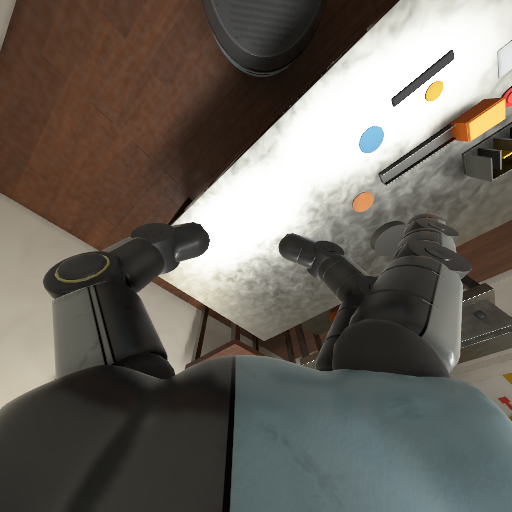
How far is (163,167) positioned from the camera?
1.50 m

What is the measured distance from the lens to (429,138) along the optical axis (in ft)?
2.26

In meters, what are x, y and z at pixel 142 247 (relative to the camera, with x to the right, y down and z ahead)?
(-0.065, -0.005, 0.107)

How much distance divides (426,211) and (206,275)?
1.13 m

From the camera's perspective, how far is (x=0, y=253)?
1.35m

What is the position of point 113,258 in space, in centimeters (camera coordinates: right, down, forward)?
(-7.2, 0.1, 9.4)

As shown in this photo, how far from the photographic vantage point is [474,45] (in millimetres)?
556

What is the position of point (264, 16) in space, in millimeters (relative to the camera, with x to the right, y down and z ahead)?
(40, -1121, 875)

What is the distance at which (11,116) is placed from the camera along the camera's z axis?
1.27 meters

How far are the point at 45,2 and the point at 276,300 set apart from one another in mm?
2076

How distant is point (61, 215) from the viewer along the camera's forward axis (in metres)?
1.69

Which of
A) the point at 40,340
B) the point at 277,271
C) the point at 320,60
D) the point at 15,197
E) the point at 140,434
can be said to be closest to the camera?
the point at 140,434

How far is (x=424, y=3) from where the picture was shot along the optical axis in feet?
1.65

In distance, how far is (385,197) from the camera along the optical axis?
821 mm

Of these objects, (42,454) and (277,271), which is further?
(277,271)

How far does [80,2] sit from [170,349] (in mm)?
2512

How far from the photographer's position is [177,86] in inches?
48.12

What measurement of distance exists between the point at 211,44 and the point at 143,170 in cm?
94.4

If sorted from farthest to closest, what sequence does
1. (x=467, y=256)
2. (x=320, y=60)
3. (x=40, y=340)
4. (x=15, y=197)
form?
(x=467, y=256)
(x=15, y=197)
(x=40, y=340)
(x=320, y=60)

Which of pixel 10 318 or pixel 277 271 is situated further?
pixel 10 318

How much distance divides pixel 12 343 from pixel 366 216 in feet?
7.19

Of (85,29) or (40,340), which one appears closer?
(85,29)

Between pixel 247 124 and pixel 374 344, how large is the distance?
1643mm
